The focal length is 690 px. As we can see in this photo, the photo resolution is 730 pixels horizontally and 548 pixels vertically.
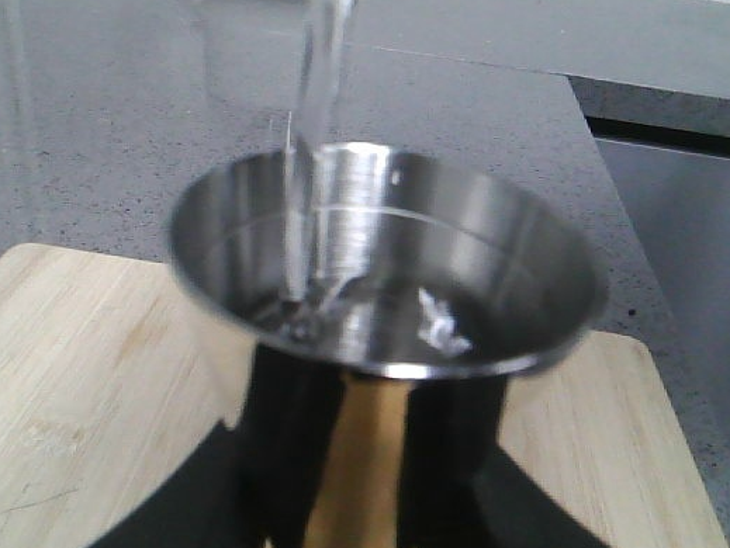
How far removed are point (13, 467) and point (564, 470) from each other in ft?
0.574

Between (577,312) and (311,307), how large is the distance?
0.055 meters

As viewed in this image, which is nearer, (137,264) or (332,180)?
(332,180)

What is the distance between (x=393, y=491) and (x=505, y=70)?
66.6 centimetres

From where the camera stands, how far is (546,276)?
10.4cm

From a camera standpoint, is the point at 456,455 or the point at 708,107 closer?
the point at 456,455

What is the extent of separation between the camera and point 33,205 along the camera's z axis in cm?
36.8

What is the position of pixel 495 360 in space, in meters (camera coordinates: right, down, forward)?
(0.020, 0.013, 0.105)

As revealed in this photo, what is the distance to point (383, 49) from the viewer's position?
2.314 ft

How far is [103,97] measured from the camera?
50.7 cm

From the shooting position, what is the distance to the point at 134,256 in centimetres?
34.2

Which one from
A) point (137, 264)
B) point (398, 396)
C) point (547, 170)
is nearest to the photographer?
point (398, 396)

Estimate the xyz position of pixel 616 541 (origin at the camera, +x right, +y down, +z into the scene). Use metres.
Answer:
(0.076, 0.081, 0.218)

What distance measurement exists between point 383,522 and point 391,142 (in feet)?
1.426

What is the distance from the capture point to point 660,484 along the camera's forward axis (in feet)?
0.780

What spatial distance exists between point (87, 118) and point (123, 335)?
10.39 inches

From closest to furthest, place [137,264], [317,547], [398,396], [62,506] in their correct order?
1. [398,396]
2. [317,547]
3. [62,506]
4. [137,264]

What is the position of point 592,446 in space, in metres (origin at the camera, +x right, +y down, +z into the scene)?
(0.079, 0.060, 0.249)

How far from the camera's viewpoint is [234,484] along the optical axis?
3.27 inches

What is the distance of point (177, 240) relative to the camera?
10.2 cm

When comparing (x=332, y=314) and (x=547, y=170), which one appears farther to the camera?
(x=547, y=170)

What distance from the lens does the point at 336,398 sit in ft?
0.219

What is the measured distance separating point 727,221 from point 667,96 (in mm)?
160
